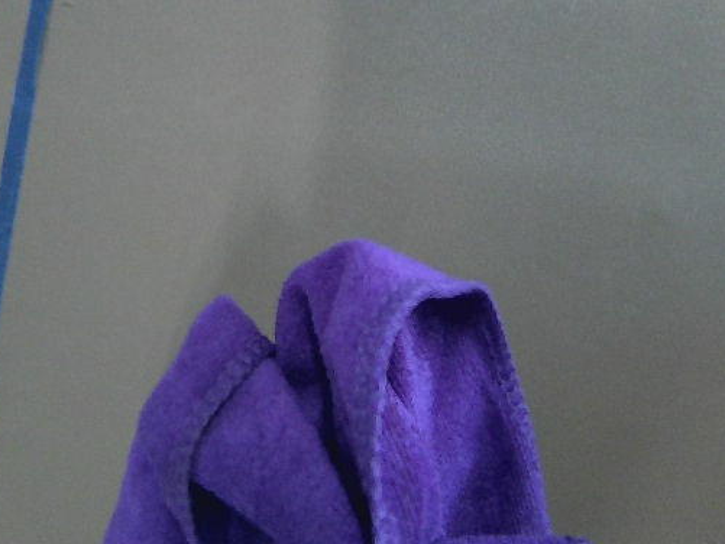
- Is it the spot at (113, 308) or the spot at (476, 298) that's farther from the camera?
- the spot at (113, 308)
- Is it the spot at (226, 319) or the spot at (533, 75) that's farther from the camera?
- the spot at (533, 75)
- How far off is the spot at (332, 116) from whoever took this picture?
- 255 mm
- What's the distance between the spot at (113, 308) and the spot at (99, 495)?
- 75 mm
- What's the range from the camera to the spot at (99, 495)?
- 268 mm
- How far is the spot at (533, 75) away from the spot at (256, 48)?
- 106 mm
